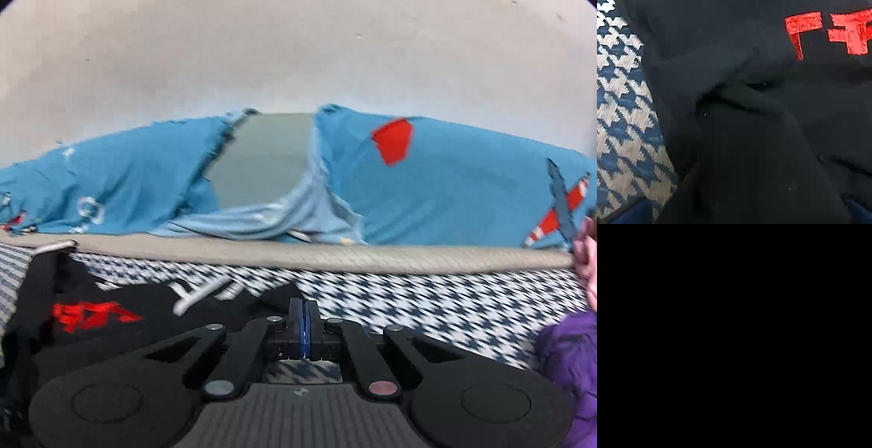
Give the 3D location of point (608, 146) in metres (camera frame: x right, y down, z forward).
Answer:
(-0.080, 0.021, 0.174)

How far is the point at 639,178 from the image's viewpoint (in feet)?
0.54

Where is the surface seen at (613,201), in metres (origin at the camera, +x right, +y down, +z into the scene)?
(-0.070, 0.050, 0.155)

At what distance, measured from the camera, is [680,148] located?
0.15 metres

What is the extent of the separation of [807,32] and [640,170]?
132 mm

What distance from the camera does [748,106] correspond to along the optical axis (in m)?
0.15

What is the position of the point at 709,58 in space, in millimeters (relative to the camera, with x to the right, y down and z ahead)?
(-14, -30, 161)

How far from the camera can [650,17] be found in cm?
18.1

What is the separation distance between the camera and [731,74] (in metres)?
0.16

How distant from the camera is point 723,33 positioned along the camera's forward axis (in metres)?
0.17

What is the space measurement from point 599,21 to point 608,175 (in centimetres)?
15.1

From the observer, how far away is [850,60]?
0.17 meters

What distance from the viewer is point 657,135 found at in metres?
0.18

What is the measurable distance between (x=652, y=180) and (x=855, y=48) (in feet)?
0.48

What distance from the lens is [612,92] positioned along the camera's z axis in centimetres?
19.7
